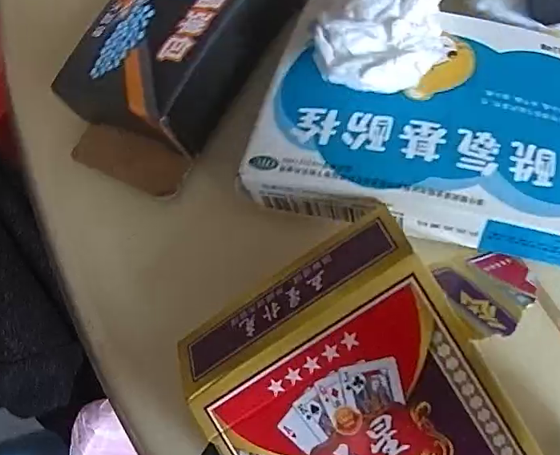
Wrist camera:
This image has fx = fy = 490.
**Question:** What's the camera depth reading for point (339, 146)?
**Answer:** 4.4 in.

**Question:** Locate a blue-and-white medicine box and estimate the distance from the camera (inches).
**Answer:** (477, 142), 4.1 in

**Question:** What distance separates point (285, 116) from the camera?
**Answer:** 4.7 in.

